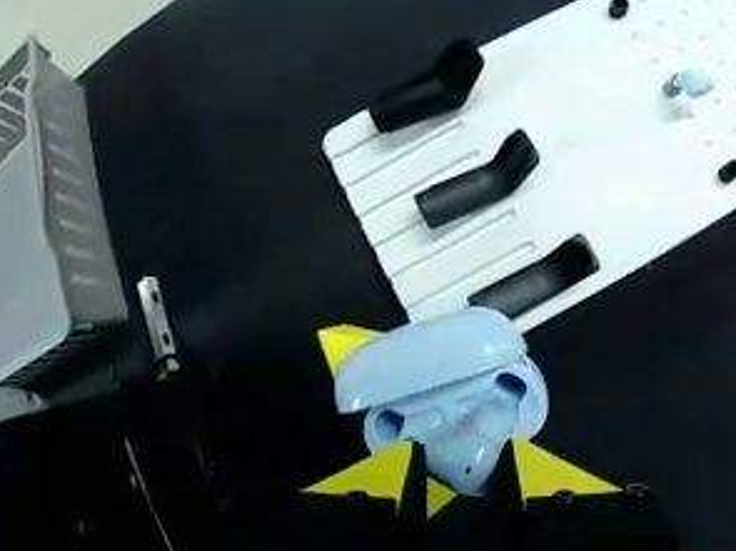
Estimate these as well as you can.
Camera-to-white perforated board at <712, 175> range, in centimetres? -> 24.5 centimeters.
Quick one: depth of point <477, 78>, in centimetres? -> 26.2 centimeters.
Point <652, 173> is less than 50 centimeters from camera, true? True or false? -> True.
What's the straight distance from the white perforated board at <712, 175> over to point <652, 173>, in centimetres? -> 3.7 centimeters.
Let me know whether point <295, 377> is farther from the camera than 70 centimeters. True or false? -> False.
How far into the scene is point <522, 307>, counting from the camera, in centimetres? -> 25.7 centimeters.
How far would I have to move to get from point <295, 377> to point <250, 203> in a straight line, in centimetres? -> 11.2 centimeters.
